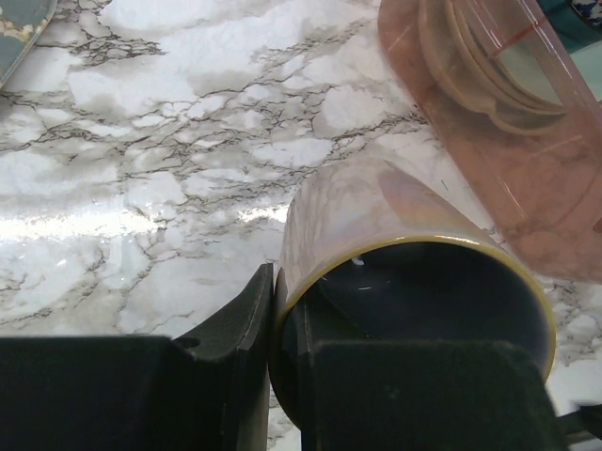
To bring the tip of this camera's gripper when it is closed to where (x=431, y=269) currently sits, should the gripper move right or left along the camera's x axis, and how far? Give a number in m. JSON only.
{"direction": "right", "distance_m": 0.068}

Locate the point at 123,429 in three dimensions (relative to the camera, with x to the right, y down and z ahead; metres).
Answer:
(-0.017, 0.019, 0.034)

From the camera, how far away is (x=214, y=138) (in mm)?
312

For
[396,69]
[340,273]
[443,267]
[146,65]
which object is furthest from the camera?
[396,69]

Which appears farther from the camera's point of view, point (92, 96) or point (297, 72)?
point (297, 72)

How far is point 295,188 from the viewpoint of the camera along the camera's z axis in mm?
329

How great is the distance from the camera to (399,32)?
1.220 ft

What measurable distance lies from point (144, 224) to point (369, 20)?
0.29m

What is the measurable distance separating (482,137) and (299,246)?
33.9 centimetres

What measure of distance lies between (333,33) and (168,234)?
0.24m

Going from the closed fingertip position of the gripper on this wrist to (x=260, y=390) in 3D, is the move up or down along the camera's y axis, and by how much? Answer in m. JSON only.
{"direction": "down", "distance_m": 0.026}

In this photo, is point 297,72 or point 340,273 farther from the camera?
point 297,72

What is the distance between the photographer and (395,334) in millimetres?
164

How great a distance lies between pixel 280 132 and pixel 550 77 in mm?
202

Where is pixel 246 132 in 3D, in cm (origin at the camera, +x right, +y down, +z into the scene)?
(-4.9, -8.5, 32.1)

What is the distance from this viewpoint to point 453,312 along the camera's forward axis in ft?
0.51

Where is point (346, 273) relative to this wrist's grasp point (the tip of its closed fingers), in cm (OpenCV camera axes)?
(3.2, 0.7, 6.8)

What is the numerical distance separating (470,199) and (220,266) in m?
0.26

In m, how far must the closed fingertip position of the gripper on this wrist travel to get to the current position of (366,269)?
0.08

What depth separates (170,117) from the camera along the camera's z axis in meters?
0.30

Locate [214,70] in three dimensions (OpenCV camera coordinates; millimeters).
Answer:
(-77, -138, 317)

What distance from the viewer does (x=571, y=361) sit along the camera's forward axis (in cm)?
40.5

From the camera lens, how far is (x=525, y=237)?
0.40 metres

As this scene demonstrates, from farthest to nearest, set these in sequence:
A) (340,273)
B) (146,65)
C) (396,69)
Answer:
(396,69) → (146,65) → (340,273)

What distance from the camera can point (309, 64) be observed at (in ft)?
1.12

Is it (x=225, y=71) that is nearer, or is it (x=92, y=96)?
(x=92, y=96)

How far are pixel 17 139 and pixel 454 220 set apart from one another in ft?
1.01
